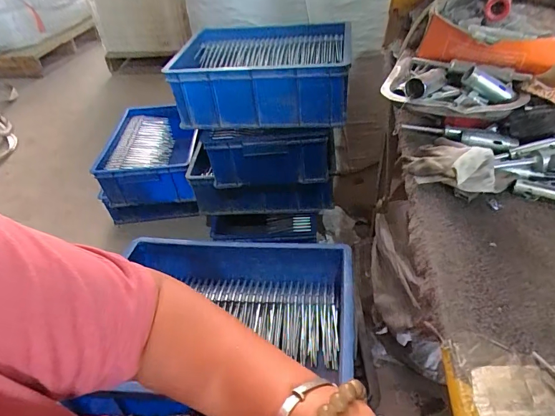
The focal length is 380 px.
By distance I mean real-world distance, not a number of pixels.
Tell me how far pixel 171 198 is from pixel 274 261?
1.913 feet

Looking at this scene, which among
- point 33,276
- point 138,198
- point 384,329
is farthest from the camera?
point 138,198

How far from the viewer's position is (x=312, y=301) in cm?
67.3

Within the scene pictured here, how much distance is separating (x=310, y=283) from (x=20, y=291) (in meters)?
0.52

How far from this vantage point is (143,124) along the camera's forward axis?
1.33 meters

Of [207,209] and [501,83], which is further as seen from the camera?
[207,209]

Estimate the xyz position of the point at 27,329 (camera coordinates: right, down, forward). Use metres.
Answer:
(-0.151, 0.073, 0.230)

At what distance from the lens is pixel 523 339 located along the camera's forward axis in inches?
12.23

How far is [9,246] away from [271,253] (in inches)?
19.10

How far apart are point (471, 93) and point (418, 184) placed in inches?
5.94

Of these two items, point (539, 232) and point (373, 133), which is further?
point (373, 133)

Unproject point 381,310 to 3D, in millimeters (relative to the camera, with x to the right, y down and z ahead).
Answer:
(243, 240, 888)

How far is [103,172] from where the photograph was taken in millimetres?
1113

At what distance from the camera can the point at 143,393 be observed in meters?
0.47

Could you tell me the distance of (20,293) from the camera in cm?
22.6

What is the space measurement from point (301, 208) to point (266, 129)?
312 mm

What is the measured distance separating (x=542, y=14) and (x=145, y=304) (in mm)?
642

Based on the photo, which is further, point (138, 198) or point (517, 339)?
point (138, 198)

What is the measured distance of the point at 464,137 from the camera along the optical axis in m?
0.49

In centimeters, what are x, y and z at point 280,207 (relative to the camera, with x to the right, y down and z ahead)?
(0.8, -0.3, 109.3)

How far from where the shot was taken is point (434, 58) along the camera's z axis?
0.57m

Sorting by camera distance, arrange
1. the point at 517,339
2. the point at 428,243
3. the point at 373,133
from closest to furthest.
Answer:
the point at 517,339 < the point at 428,243 < the point at 373,133

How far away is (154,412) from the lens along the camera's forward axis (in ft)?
1.54
